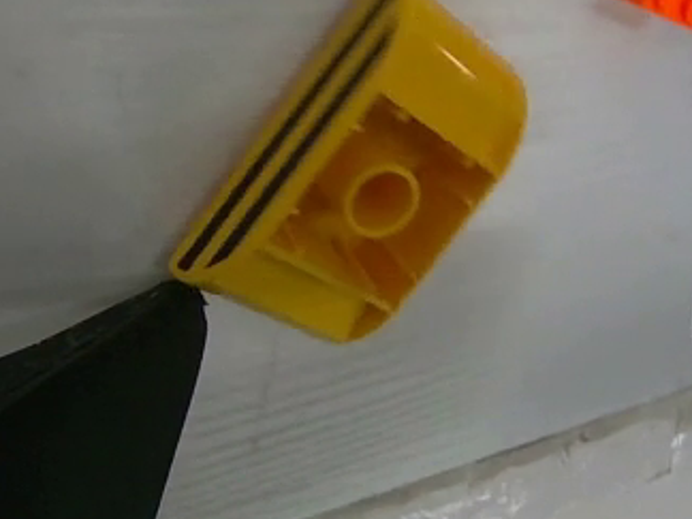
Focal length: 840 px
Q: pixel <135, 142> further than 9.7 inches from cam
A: No
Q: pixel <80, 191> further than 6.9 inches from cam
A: No
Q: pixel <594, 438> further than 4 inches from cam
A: Yes
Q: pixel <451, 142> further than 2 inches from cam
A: Yes
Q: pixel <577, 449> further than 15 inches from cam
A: No
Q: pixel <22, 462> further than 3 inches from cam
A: Yes
